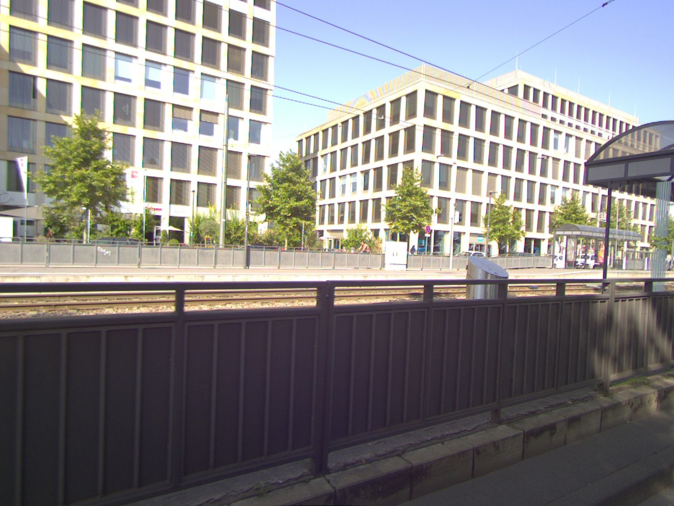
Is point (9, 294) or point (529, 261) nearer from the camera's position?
point (9, 294)

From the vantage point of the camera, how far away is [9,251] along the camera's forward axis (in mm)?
13181

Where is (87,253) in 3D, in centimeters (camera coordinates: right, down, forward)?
(-882, 3, 1440)

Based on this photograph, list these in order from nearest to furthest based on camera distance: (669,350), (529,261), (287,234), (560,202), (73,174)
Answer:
(669,350) < (73,174) < (529,261) < (287,234) < (560,202)

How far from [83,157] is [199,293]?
18.6 m

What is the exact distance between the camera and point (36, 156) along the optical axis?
3640 cm

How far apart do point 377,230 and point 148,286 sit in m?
41.7

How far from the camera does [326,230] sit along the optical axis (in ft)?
206

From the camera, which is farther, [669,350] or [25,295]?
[25,295]

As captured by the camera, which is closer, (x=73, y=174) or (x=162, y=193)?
(x=73, y=174)

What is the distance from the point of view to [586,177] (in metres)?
6.73

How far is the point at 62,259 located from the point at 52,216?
18.6 metres

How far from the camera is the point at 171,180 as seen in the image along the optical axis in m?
43.0

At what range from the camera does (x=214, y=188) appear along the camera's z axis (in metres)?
45.2

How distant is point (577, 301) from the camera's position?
8.93 m

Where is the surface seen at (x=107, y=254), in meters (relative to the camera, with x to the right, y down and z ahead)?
(-8.28, 0.05, 14.73)

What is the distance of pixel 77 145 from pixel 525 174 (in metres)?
52.7

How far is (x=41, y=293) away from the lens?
950 cm

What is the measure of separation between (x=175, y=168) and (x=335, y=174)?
78.4 feet

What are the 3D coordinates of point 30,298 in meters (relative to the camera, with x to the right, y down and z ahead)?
(-6.14, 0.88, 8.12)

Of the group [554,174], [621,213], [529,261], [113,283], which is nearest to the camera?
[113,283]

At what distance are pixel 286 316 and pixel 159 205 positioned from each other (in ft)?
135

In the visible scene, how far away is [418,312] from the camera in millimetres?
6571
